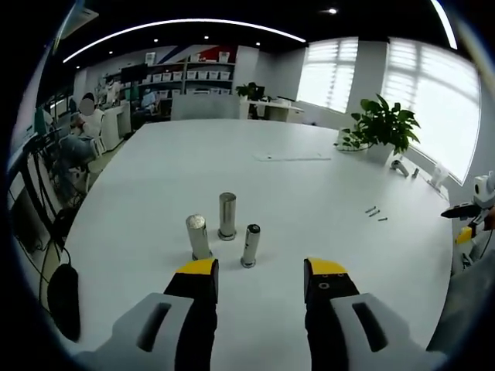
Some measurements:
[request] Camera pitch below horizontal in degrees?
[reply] 33°
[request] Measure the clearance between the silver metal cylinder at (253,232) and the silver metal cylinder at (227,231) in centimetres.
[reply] 3.4 centimetres
